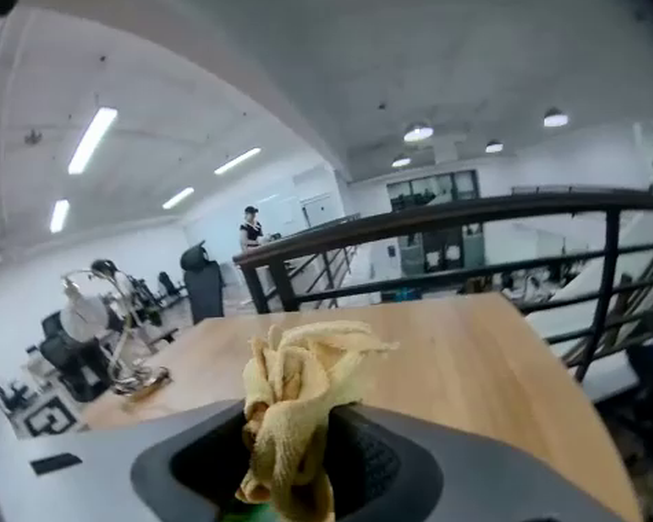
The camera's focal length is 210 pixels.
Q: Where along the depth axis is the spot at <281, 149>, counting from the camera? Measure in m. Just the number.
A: 4.629
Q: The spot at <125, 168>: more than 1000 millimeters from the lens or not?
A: Yep
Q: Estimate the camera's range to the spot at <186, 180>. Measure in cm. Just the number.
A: 493.4
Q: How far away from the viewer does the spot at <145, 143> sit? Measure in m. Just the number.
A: 2.819
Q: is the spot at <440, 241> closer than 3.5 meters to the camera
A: Nope
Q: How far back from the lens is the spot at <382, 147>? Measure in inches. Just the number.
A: 237.3
